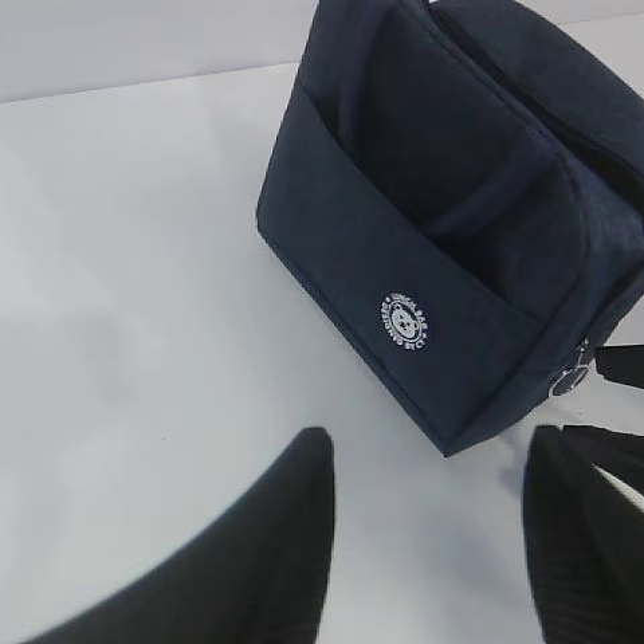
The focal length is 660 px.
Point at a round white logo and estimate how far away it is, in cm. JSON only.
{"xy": [405, 322], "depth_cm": 36.4}
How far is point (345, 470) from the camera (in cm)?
37.9
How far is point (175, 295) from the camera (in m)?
0.41
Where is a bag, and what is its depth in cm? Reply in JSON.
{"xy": [476, 197], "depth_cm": 30.1}
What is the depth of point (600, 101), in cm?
32.1
